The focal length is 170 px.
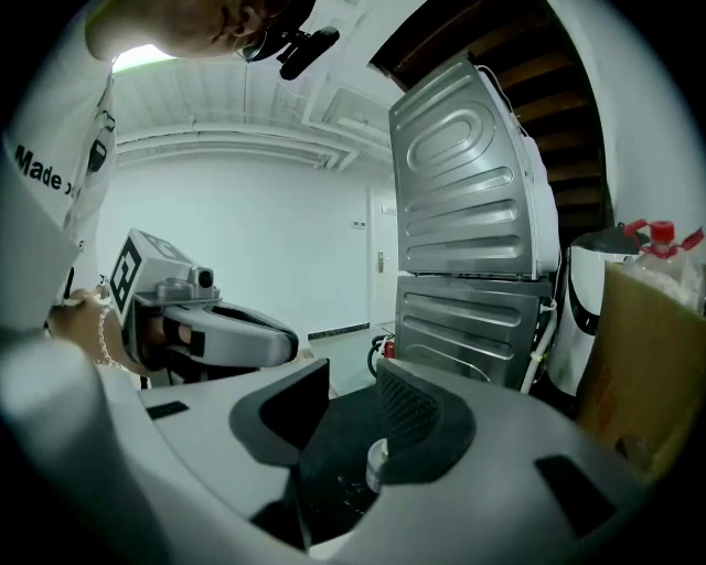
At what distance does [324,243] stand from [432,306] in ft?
5.729

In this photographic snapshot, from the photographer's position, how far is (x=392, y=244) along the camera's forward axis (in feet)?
8.313

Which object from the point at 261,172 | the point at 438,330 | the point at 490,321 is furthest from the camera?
the point at 261,172

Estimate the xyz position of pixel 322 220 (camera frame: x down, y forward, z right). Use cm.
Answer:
(-75.4, 201.8, -39.9)

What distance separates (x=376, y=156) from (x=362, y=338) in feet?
8.042

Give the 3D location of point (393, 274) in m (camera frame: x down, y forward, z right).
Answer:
(-0.090, 2.588, 0.614)

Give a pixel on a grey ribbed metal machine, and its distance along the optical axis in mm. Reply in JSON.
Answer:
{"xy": [475, 221], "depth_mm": 389}

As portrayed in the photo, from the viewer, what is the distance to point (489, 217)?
14.00 inches

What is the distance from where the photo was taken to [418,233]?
0.572m

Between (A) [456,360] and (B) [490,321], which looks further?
(A) [456,360]

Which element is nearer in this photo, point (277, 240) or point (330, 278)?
point (277, 240)

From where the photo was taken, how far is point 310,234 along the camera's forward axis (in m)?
1.966

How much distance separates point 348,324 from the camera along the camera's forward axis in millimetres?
2326

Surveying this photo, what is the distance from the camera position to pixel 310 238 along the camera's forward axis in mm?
1971

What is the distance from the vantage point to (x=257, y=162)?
1.558 m

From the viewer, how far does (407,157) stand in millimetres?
572

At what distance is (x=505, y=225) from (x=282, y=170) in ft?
7.247

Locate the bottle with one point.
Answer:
[376, 465]

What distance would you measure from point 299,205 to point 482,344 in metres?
2.095
